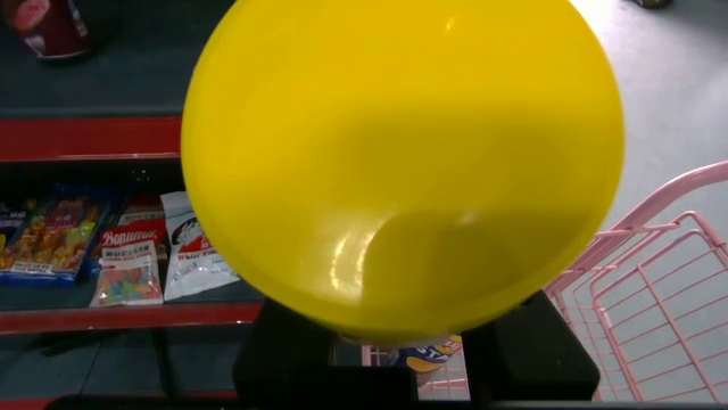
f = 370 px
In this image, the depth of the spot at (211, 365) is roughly 1007 mm.
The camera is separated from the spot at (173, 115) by 352 mm.
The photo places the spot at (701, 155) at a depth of 1749 mm.
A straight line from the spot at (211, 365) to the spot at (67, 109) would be 837 mm long.
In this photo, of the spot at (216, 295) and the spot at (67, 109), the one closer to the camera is the spot at (67, 109).
